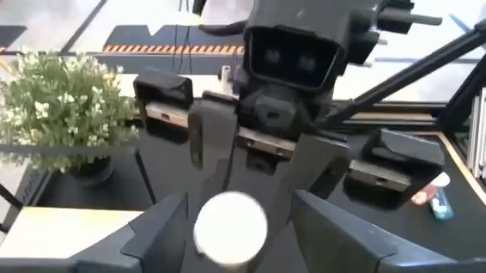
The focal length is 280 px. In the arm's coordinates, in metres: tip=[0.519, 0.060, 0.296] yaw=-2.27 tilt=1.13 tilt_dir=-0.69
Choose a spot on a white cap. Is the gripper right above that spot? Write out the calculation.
White cap: pixel (230, 232)
Going straight down, the gripper lands at: (240, 205)
Offset right in the image: about -0.004 m
Offset up in the image: about -0.012 m
Image right, in the arm's axes = (cos(yaw), sin(yaw)) = (cos(-2.27), sin(-2.27)) = (-0.644, -0.765)
Image up, in the arm's axes = (-sin(yaw), cos(yaw)) = (0.765, -0.644)
Move = offset right * image right + offset up * image up = -0.004 * (-0.644, -0.765) + (-0.012) * (0.765, -0.644) = (-0.007, 0.011) m
Goal = tip + move = (0.519, 0.060) + (-0.007, 0.011) = (0.512, 0.071) m
Length of the move = sqrt((-0.007)^2 + 0.011^2) = 0.013 m
Lined up (within 0.02 m)? 0.013 < 0.02, so yes
